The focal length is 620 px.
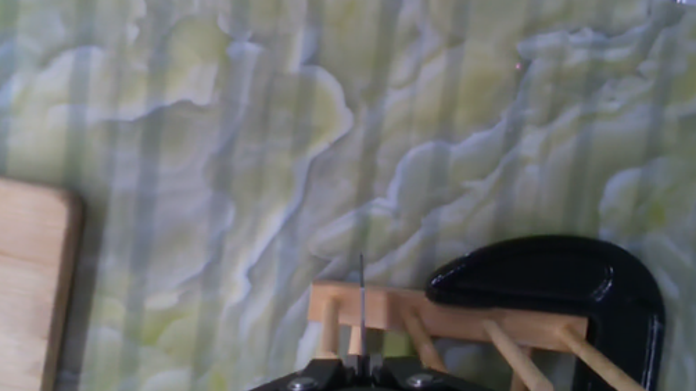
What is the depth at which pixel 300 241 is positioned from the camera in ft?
1.165

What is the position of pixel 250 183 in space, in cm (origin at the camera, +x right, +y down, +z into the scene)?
(-5.4, -0.7, 35.1)

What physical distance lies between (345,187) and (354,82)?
5.9 centimetres

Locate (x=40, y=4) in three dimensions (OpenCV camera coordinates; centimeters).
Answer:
(-16.2, -10.1, 34.0)

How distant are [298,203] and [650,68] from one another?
21.3 cm

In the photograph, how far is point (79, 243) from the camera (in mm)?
351

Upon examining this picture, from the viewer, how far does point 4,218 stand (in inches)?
13.17

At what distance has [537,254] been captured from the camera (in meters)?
0.343

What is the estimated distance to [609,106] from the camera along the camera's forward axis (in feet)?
1.148

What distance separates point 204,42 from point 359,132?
9.7 centimetres

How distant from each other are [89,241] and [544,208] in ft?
0.838

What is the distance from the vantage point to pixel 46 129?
0.347 meters

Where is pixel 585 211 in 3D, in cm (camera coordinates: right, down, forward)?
(13.7, 0.9, 35.6)

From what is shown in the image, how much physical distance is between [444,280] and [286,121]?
12.4cm

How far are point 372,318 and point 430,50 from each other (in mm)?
151

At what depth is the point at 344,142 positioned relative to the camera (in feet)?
1.147

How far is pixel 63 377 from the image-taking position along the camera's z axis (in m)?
0.360

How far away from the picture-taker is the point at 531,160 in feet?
1.155
